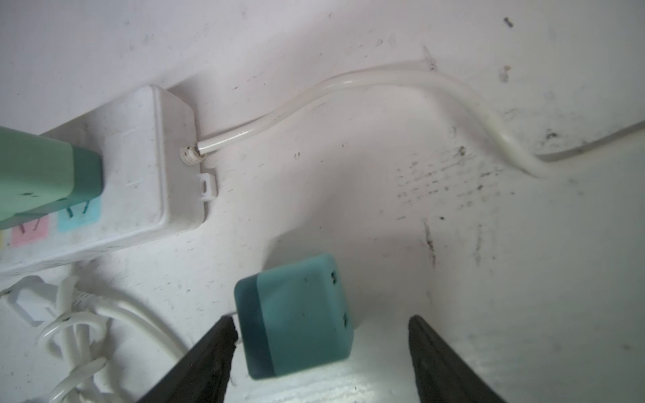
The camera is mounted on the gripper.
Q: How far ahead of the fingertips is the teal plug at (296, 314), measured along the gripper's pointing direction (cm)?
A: 0.5
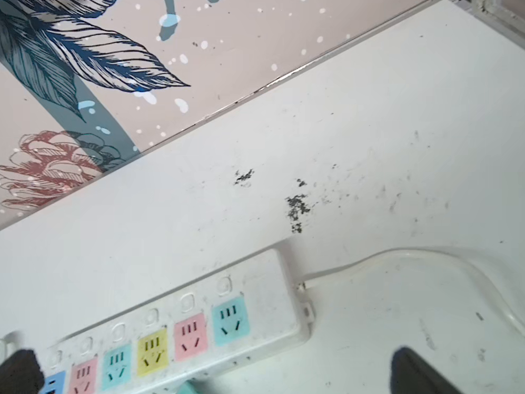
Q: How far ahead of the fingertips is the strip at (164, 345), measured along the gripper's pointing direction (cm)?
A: 16.7
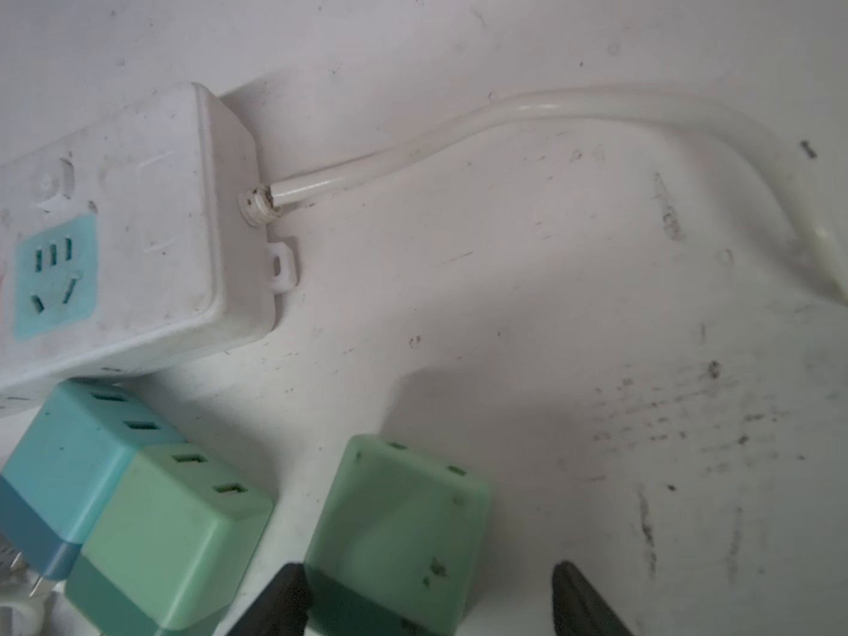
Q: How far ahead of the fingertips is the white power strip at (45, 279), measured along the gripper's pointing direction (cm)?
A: 6.7
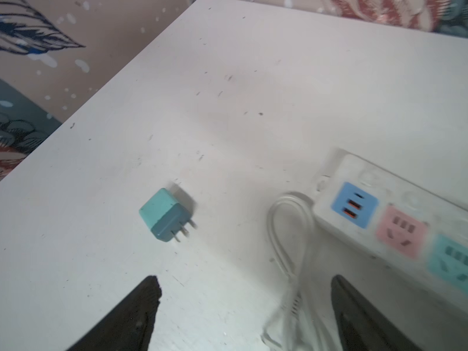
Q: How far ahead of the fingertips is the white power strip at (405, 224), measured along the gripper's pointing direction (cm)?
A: 7.8
